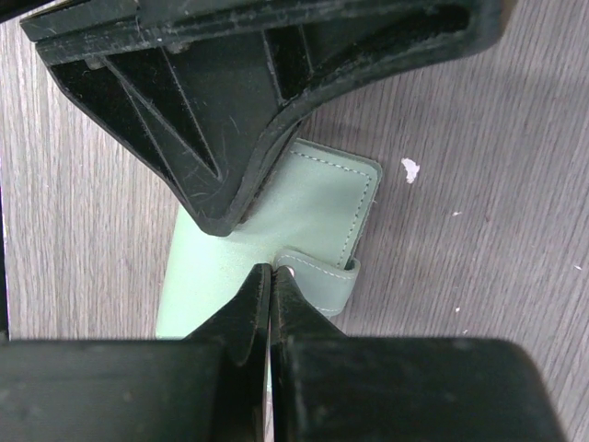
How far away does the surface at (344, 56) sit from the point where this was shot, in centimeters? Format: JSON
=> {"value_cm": 6.8}
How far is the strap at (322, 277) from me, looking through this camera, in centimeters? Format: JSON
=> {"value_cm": 15.3}
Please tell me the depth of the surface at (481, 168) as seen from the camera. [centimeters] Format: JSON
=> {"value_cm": 16.5}
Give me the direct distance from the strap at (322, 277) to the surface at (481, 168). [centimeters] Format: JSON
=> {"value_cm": 7.9}
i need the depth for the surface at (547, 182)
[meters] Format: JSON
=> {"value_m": 0.164}
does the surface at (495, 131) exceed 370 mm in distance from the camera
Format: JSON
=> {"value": false}
